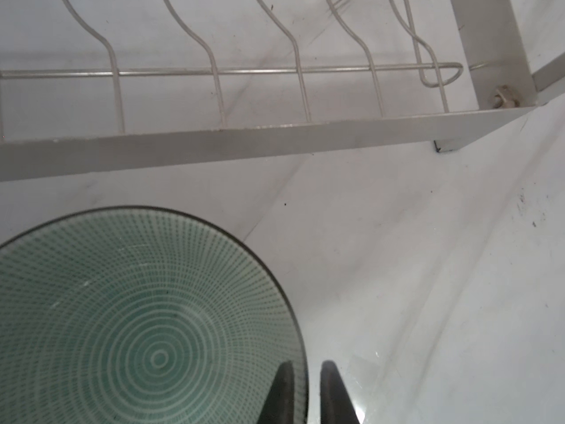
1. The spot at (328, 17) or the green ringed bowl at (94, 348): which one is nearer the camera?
green ringed bowl at (94, 348)
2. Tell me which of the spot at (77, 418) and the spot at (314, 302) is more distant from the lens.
spot at (314, 302)
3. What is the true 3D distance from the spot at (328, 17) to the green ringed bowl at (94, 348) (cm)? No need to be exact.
21
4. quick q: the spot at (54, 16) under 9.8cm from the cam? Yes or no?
No
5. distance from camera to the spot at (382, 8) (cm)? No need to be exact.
20
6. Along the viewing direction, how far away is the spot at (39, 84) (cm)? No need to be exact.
15
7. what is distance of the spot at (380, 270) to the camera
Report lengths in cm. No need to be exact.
18
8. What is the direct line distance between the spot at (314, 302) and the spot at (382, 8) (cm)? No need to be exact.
19
